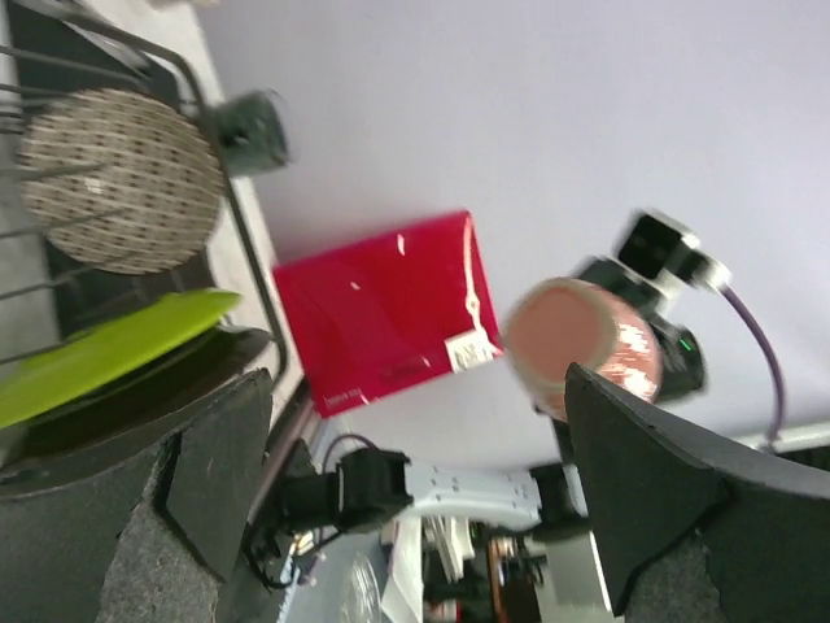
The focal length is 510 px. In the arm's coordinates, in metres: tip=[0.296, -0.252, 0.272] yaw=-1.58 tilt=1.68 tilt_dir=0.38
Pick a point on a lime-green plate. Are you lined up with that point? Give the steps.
Lime-green plate: at (56, 377)
Going straight down, the gripper lands: left of the picture
Offset right in the picture ≈ -0.005 m, ignoring height (the point only appears right of the landing spot because of the viewpoint)
Offset up in the picture ≈ 0.067 m
Picture right, in the arm's axes = (cos(yaw), sin(yaw)) = (cos(-1.58), sin(-1.58)) = (-0.009, -1.000)
Picture up, in the arm's axes = (-sin(yaw), cos(yaw)) = (1.000, -0.009)
Move = offset right × picture right + offset up × picture up = -0.005 × (-0.009, -1.000) + 0.067 × (1.000, -0.009) = (0.067, 0.004) m
Goal = tip + move = (0.296, -0.252) + (0.067, 0.004) = (0.363, -0.248) m
Distance to move = √(0.067² + 0.004²) = 0.067 m
Lined up (within 0.02 m)? 0.067 ≥ 0.02, so no
